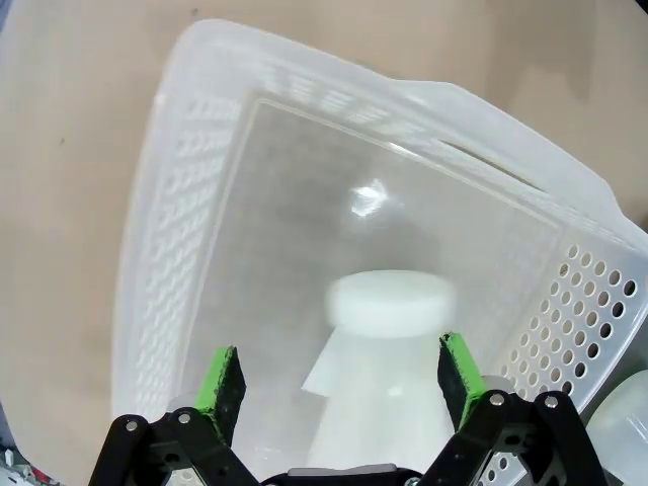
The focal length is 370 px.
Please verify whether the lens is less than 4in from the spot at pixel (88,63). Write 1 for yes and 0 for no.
0
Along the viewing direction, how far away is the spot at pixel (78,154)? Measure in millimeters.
It's about 161mm away.
